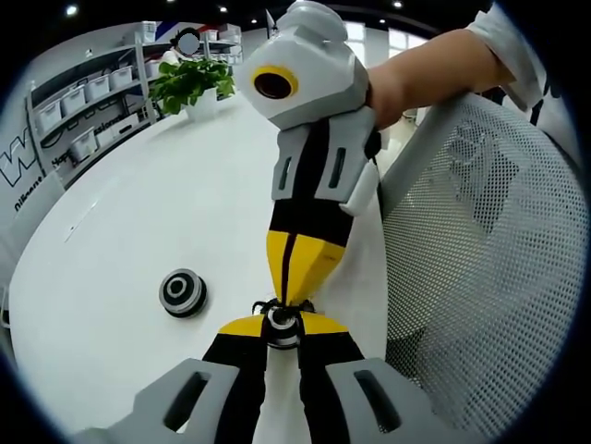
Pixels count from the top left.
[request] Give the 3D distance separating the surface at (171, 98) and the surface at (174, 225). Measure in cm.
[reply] Approximately 65.1 cm
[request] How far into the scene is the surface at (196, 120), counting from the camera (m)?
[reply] Approximately 0.652 m
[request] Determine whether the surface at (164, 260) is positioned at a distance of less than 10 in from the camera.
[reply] Yes
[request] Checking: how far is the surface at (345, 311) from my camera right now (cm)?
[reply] Approximately 14.0 cm
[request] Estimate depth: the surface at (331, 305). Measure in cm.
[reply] Approximately 14.5 cm
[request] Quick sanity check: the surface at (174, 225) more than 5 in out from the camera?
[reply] Yes
